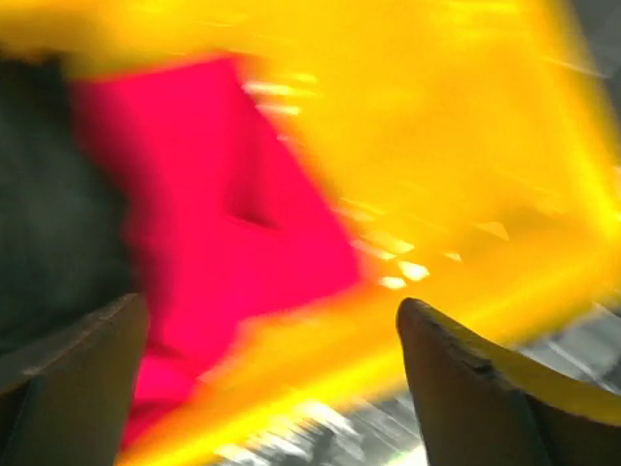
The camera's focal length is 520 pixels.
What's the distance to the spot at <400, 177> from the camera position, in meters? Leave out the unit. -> 0.286
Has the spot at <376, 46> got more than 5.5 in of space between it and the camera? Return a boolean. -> True
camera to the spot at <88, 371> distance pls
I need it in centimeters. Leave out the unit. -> 10.5
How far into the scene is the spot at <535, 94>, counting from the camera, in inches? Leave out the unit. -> 9.5
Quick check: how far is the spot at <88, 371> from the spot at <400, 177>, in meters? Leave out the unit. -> 0.214
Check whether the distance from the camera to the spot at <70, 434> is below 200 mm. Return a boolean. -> True
